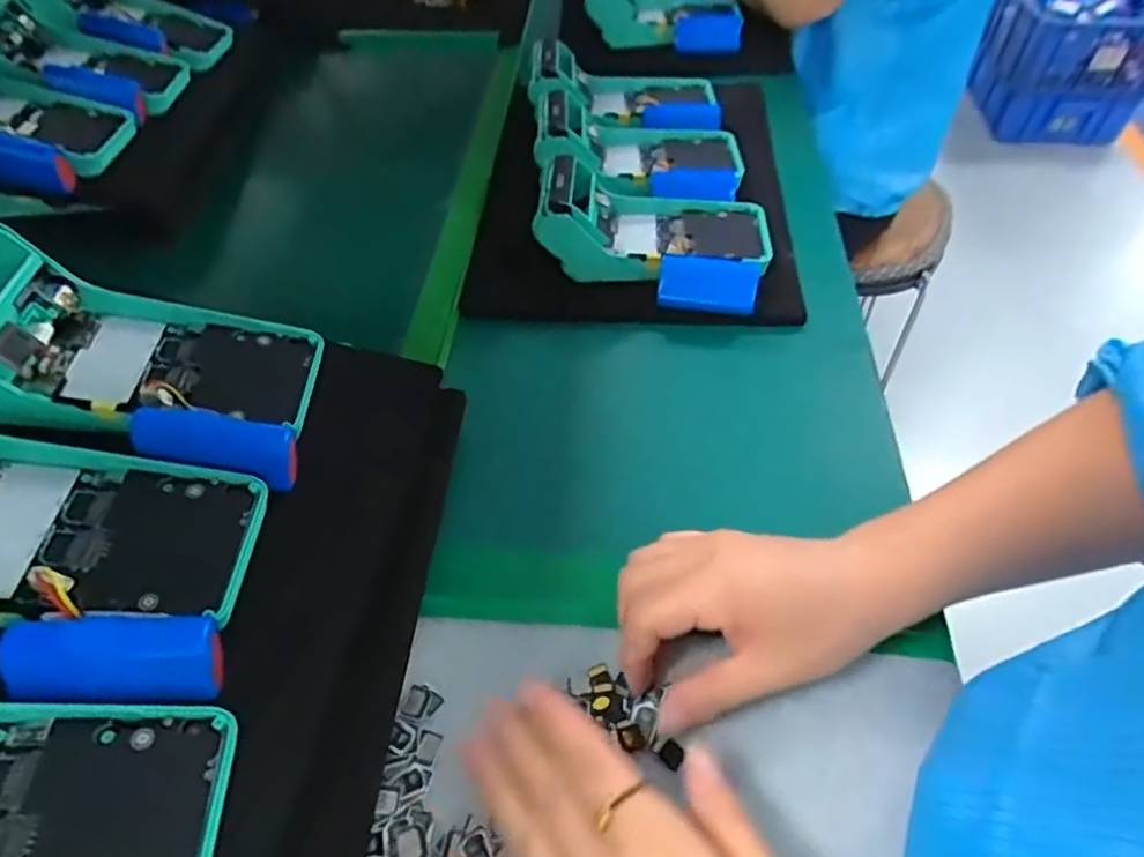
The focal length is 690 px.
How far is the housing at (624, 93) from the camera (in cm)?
63.0
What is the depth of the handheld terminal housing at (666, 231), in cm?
49.5
